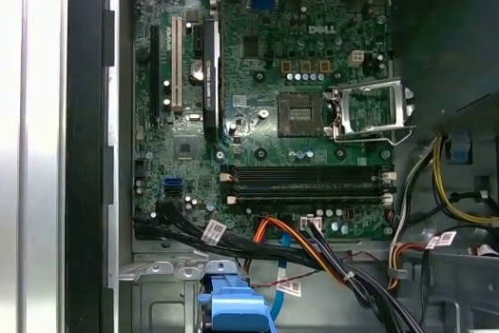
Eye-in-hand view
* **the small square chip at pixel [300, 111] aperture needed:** 4.1 centimeters
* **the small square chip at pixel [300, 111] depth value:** 35.8 centimeters
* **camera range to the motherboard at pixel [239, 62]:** 36.3 centimeters
